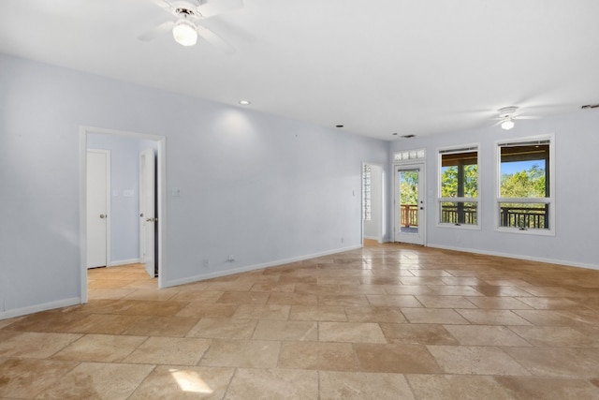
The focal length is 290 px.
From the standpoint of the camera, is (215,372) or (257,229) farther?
(257,229)

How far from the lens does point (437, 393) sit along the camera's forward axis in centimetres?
190

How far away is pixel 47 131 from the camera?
128 inches

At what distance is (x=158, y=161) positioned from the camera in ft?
13.6

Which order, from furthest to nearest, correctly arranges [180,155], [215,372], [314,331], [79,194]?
[180,155] → [79,194] → [314,331] → [215,372]

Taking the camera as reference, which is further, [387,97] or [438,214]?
[438,214]

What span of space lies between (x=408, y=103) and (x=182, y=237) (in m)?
4.04

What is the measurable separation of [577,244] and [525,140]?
6.88ft

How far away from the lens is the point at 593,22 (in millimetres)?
2508

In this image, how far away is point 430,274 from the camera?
478 centimetres

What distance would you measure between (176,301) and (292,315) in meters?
1.48

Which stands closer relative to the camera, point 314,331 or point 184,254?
point 314,331

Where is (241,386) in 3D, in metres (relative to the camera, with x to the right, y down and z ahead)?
(-0.39, 1.25, 1.98)

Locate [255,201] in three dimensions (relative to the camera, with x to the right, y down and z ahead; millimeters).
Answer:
(-766, 32, 5074)

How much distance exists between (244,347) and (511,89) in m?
4.64

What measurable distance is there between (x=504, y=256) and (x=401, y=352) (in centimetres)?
497

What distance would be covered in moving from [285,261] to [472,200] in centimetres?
437

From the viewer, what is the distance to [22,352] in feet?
7.85

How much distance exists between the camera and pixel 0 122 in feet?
9.91

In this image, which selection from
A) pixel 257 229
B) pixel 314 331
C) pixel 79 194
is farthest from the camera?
pixel 257 229

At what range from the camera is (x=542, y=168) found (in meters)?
5.68

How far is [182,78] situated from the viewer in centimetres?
367

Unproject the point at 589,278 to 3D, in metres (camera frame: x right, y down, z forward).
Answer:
(4.42, 1.20, 4.49)
